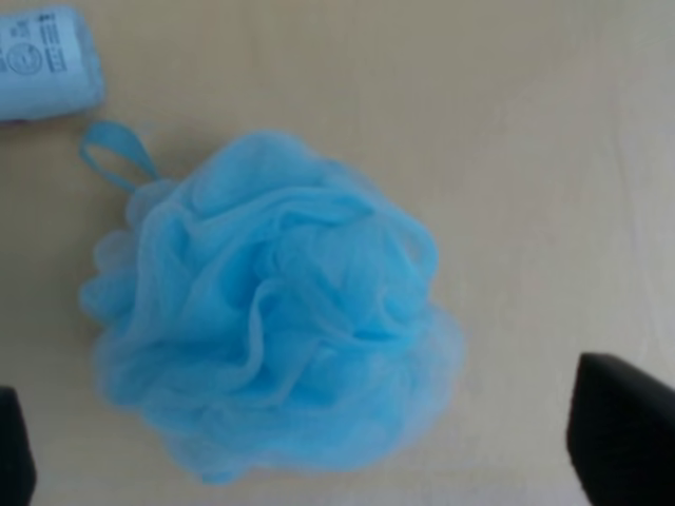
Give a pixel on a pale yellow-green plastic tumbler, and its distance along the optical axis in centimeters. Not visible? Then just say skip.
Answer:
skip
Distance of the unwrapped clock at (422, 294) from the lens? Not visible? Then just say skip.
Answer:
skip
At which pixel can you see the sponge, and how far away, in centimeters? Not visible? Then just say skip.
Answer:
(274, 327), 22.2 cm
